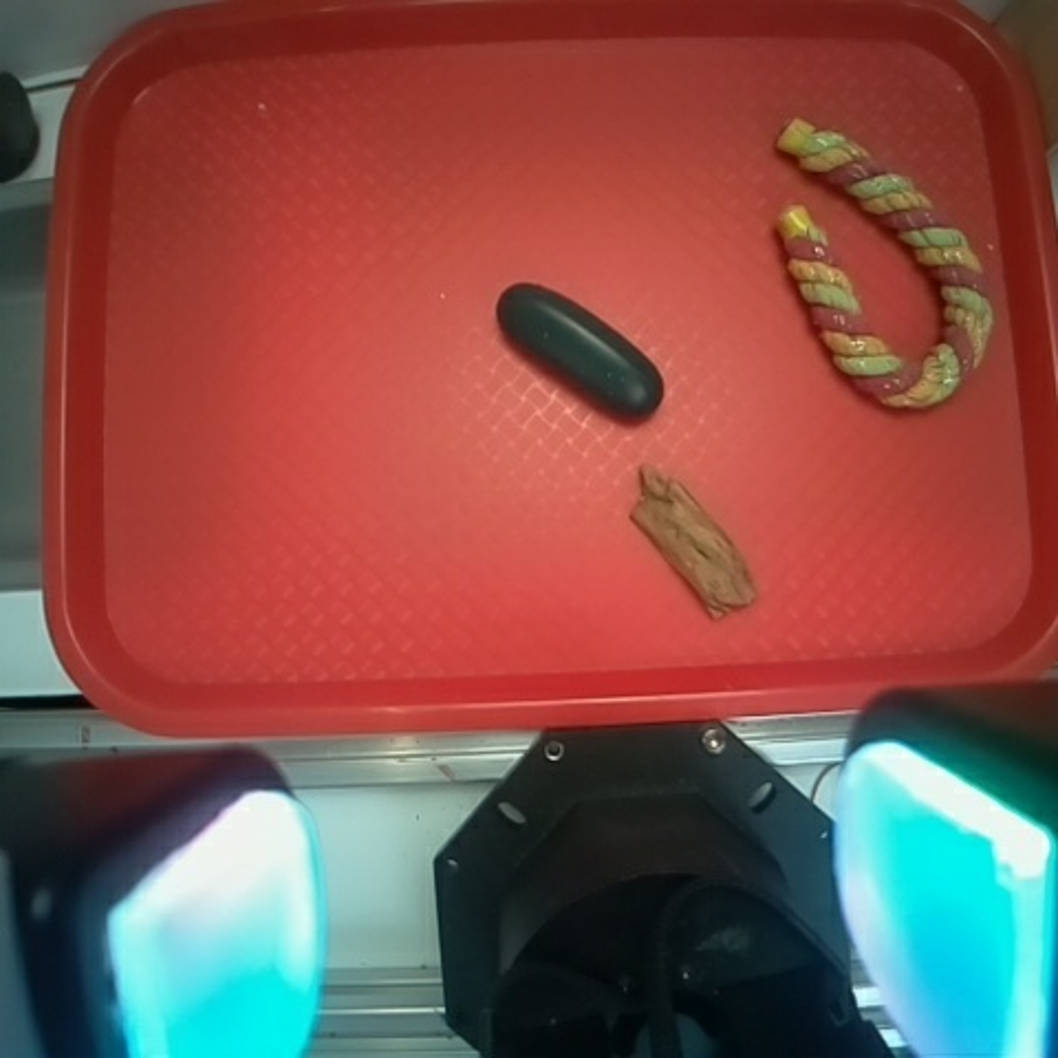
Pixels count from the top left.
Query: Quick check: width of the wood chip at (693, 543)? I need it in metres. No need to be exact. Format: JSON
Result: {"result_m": 0.02}
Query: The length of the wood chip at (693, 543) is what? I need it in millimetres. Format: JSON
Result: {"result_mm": 64}
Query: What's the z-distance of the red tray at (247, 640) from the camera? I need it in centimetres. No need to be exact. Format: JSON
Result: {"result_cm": 28}
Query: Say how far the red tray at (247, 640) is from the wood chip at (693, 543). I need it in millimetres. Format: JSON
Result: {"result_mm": 178}
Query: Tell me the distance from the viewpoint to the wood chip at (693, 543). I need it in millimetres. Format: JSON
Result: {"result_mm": 277}
